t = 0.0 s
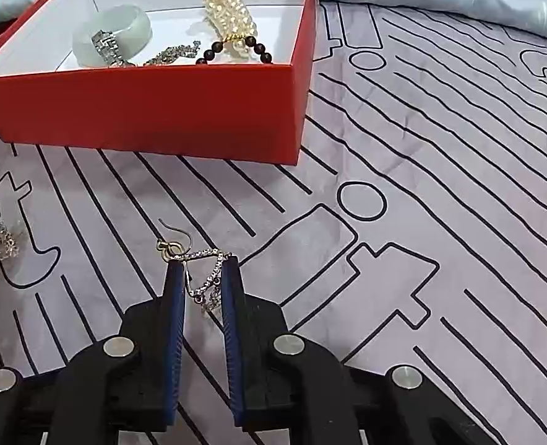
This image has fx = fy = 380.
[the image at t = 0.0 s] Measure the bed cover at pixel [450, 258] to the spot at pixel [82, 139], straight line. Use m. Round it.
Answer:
0.22 m
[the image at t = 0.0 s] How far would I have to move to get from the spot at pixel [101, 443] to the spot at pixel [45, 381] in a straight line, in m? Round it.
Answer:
0.02 m
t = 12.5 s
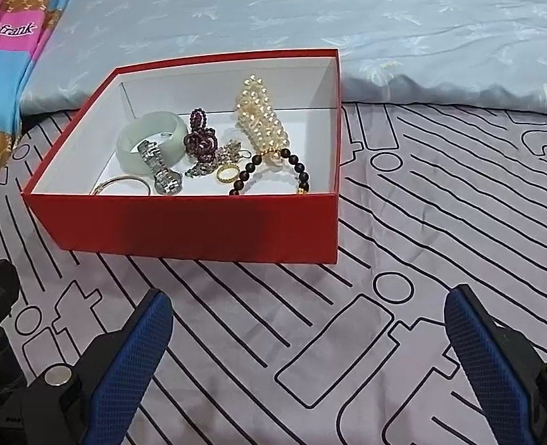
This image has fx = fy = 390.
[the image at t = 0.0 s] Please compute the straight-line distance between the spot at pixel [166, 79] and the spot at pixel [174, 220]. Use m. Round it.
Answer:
0.07 m
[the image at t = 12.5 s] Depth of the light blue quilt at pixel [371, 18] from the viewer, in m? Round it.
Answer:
0.43 m
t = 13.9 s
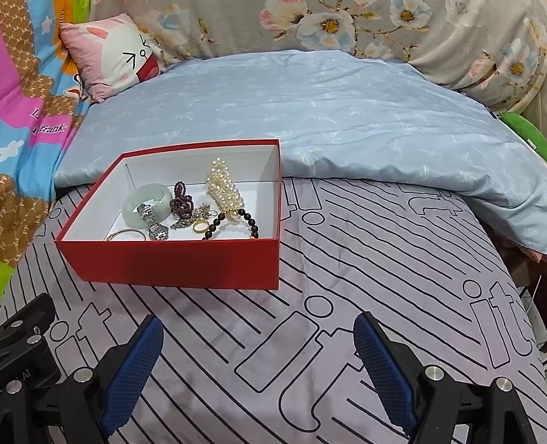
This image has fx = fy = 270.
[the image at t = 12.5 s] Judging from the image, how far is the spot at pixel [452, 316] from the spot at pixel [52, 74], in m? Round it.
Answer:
0.53 m
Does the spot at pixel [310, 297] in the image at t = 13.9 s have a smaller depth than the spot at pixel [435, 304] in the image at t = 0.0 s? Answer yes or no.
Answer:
no
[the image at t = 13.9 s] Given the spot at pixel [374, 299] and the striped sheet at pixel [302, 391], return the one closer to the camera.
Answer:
the striped sheet at pixel [302, 391]
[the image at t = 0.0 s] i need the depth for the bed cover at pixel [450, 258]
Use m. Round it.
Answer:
0.17 m
